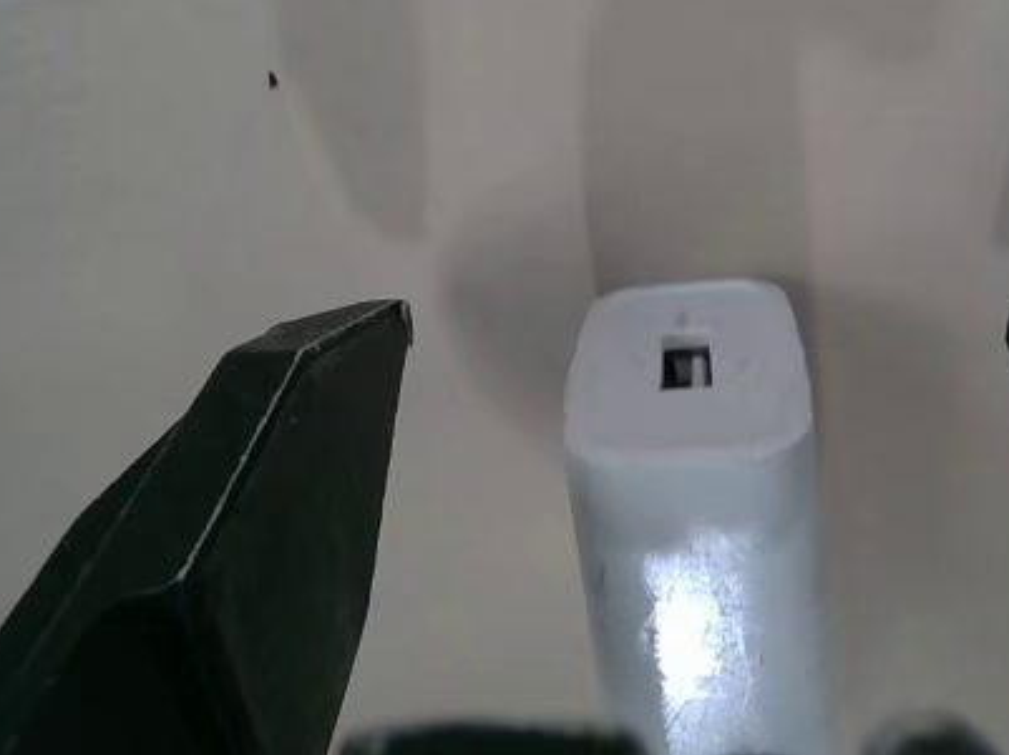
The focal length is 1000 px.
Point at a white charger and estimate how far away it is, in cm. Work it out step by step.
Location: (693, 484)
Endpoints: (580, 550), (821, 531)
Apparent size = √((821 - 580)² + (550 - 531)²) = 242 px
Actual size ≈ 2.3 cm
Depth = focal length × actual size / apparent size = 1000 × 2.3 / 242 = 9.5 cm
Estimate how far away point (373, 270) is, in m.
0.119
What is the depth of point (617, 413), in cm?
9.2
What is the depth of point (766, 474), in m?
0.089
